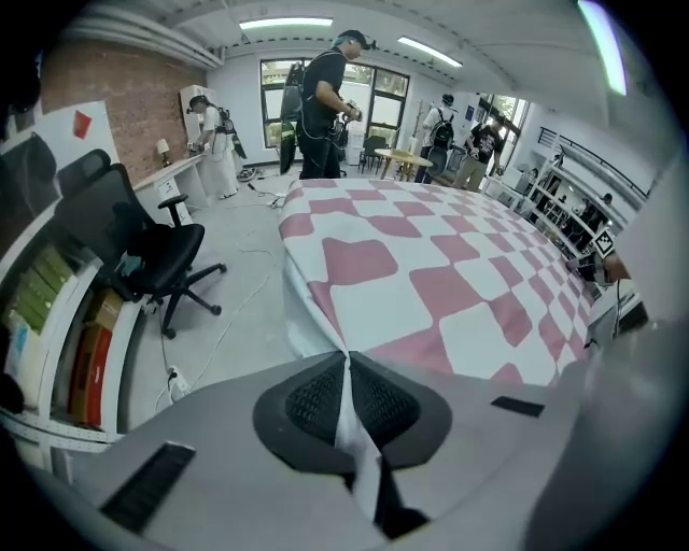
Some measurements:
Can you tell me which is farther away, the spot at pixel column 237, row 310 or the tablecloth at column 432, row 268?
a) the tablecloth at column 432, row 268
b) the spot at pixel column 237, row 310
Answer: b
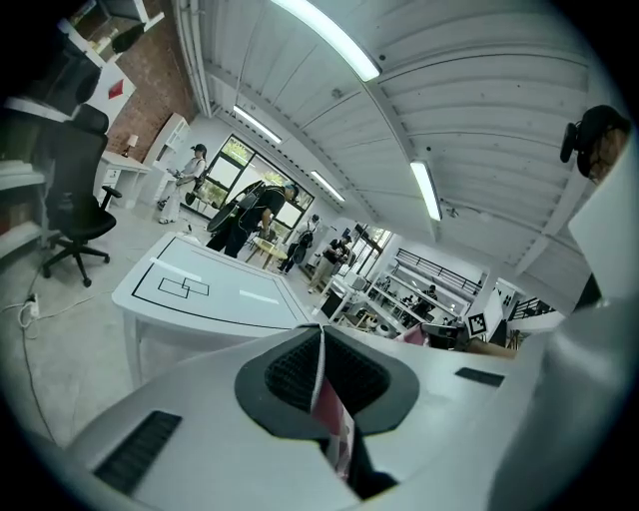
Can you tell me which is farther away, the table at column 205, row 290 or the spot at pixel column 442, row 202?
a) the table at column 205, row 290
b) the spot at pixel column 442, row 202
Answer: b
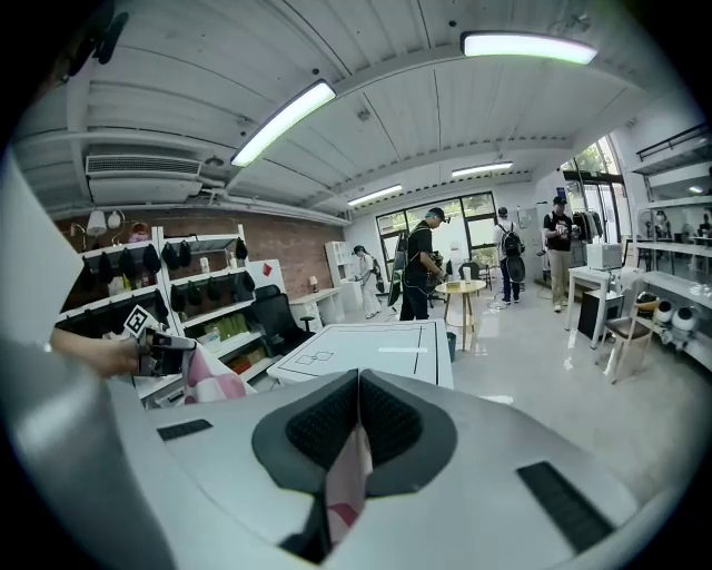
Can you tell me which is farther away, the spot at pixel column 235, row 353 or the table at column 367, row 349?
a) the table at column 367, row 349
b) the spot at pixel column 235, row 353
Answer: b
